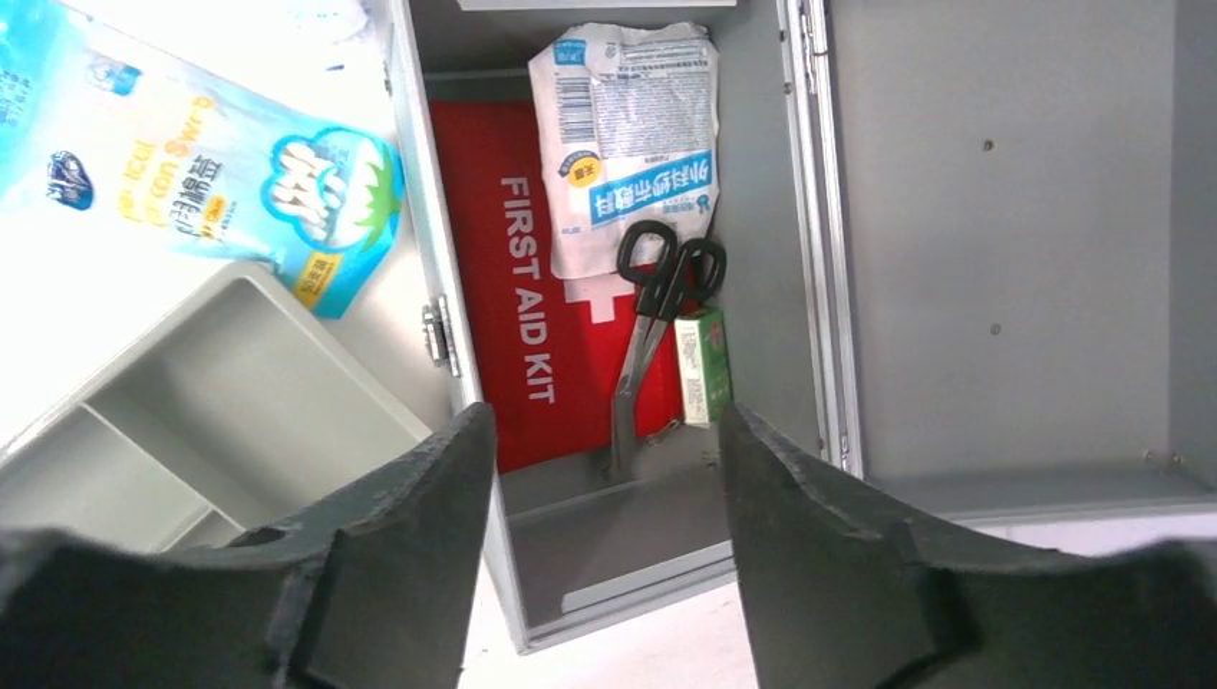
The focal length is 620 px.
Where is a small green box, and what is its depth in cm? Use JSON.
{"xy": [699, 326], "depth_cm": 32.1}
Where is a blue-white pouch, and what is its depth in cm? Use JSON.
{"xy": [145, 147], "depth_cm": 26.3}
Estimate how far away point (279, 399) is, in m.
0.300
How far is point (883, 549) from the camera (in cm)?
6.7
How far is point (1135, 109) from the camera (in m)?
0.265
